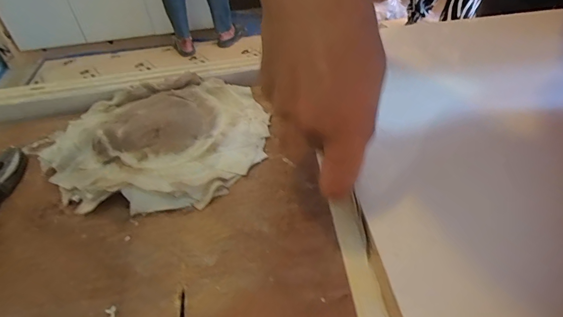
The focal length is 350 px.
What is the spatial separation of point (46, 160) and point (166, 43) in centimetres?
176.2

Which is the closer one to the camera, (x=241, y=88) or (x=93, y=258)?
(x=93, y=258)

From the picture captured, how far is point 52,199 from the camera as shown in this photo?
27.7cm

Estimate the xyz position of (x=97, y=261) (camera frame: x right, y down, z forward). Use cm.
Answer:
(-12.3, 6.9, 23.4)

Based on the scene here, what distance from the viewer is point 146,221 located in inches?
10.09

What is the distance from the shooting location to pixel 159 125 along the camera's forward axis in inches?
12.10

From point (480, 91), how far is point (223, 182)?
24.0 centimetres

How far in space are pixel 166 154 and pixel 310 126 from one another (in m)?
0.138

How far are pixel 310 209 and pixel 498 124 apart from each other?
0.541ft

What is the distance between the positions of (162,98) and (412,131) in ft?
0.757

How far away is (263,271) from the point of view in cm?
22.5

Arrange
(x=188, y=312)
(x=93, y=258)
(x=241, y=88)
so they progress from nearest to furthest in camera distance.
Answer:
(x=188, y=312)
(x=93, y=258)
(x=241, y=88)

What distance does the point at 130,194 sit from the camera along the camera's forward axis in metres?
0.255

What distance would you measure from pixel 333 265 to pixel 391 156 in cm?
9.0

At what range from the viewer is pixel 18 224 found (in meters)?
0.260

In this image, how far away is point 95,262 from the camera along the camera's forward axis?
0.234 meters

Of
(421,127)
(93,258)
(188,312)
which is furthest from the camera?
(421,127)

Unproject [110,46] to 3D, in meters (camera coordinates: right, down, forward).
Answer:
(-0.899, -0.587, 1.841)

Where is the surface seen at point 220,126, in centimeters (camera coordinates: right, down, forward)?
(-5.5, -2.9, 31.8)

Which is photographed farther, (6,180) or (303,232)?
(6,180)

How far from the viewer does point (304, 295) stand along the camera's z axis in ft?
0.694

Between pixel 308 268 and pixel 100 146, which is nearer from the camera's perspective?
pixel 308 268

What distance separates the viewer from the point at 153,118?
0.316 m
